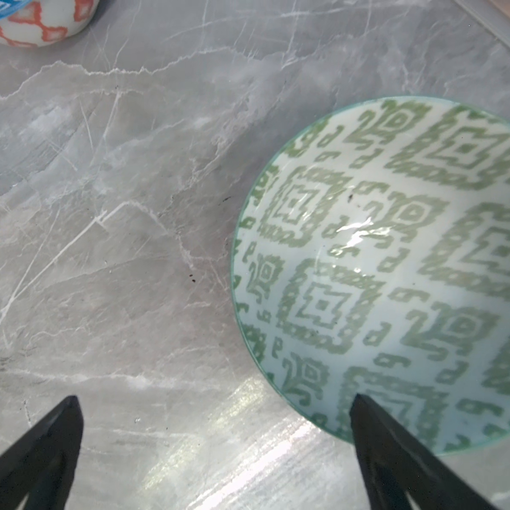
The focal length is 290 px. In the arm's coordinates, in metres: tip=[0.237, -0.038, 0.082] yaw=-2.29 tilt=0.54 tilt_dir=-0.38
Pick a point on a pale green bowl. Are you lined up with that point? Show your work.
Pale green bowl: pixel (435, 264)
Where the gripper would land: (238, 345)
Offset right in the picture ≈ 0.098 m
Offset up in the picture ≈ 0.043 m
Picture right, in the arm's axes = (cos(yaw), sin(yaw)) = (cos(-2.29), sin(-2.29)) = (-0.659, -0.752)
Picture up, in the arm's axes = (-sin(yaw), cos(yaw)) = (0.752, -0.659)
Move = offset right * picture right + offset up * picture up = 0.098 * (-0.659, -0.752) + 0.043 * (0.752, -0.659) = (-0.032, -0.102) m
Target = tip + move = (0.237, -0.038) + (-0.032, -0.102) = (0.205, -0.140) m
Length of the move = sqrt((-0.032)^2 + (-0.102)^2) = 0.107 m
Lined up (within 0.02 m)? 0.107 >= 0.02, so no
